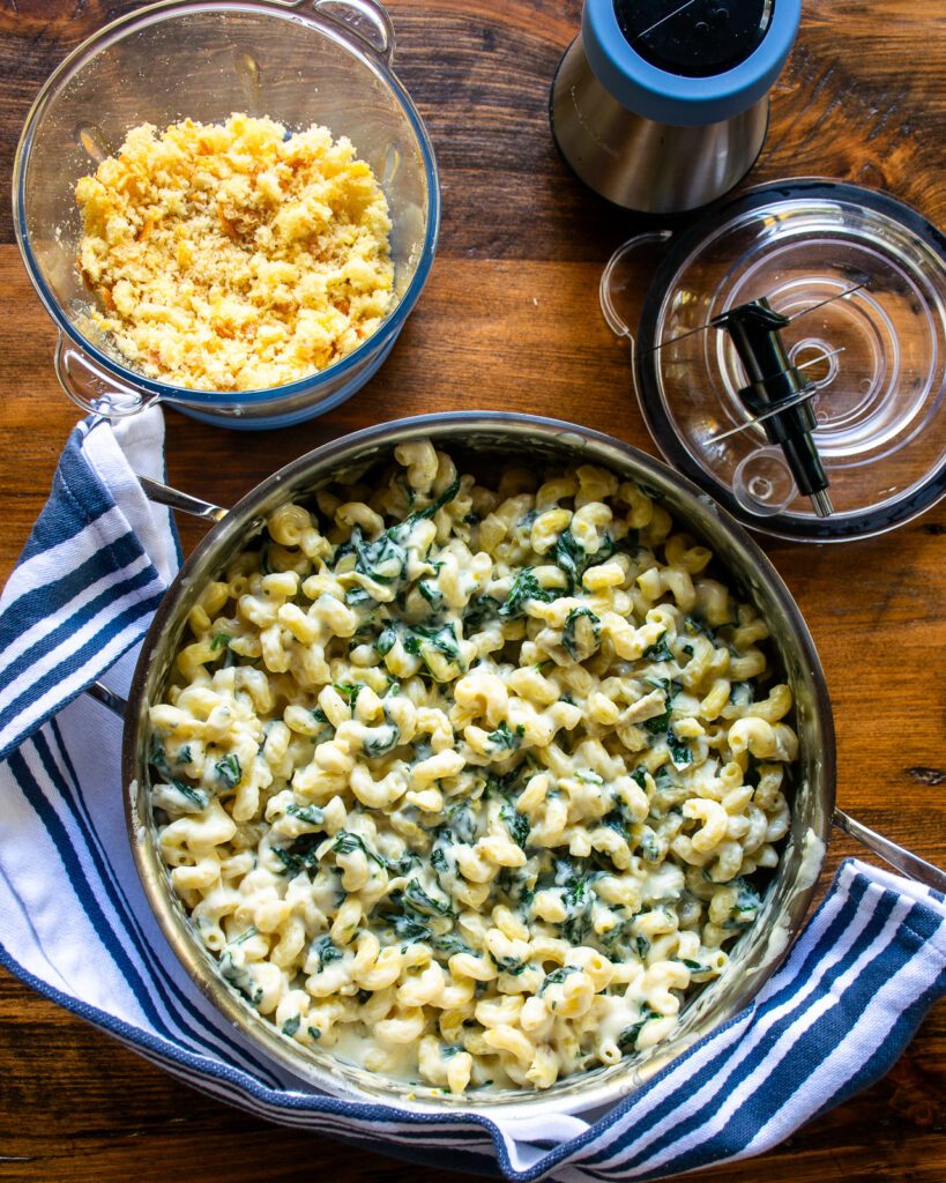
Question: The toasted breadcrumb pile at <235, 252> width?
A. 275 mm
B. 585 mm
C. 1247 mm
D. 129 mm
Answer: D

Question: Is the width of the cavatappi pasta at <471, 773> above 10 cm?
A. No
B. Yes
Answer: B

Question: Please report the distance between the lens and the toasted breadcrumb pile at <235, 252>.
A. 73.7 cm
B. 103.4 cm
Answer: A

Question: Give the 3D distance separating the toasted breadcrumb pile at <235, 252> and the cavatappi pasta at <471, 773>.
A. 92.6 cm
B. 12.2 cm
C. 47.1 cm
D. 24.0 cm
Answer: D

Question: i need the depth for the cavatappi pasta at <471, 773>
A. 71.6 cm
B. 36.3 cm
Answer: A

